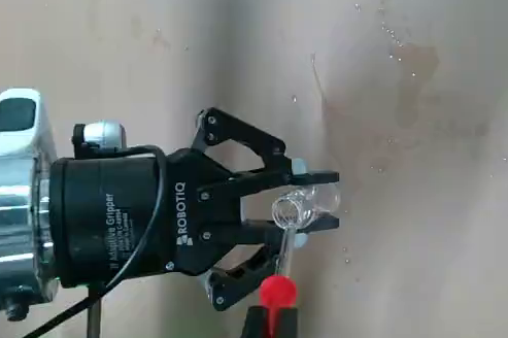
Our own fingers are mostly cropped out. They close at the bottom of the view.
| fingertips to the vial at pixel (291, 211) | 11 cm |
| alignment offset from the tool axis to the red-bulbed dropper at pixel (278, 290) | right by 0 cm and up by 1 cm |
